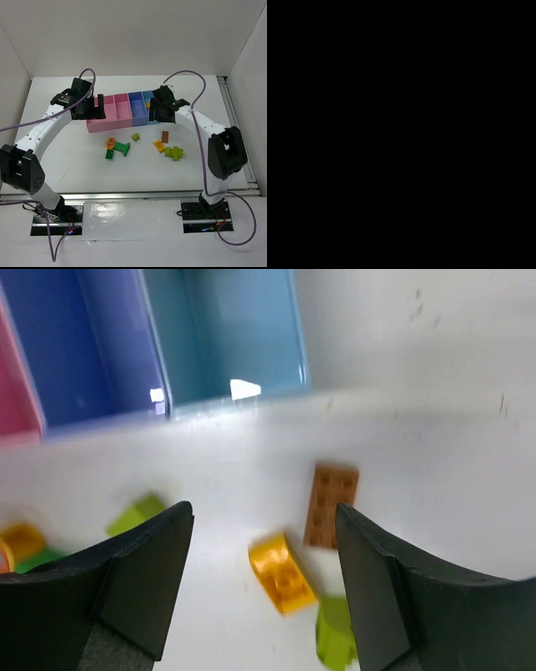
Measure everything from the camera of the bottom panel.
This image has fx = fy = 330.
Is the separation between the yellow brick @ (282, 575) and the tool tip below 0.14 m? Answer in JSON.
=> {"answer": true}
